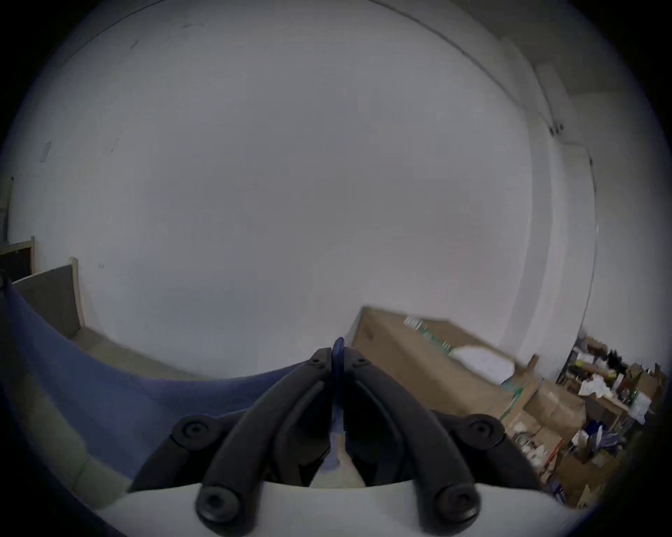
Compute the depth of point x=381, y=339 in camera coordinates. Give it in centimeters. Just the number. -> 63.7
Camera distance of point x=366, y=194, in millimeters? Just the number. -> 729
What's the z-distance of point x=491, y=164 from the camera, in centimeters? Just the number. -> 85.9
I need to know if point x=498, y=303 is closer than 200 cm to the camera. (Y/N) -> Y
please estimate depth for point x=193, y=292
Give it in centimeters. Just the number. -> 63.7
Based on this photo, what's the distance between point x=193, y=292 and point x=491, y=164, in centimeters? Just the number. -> 168.4
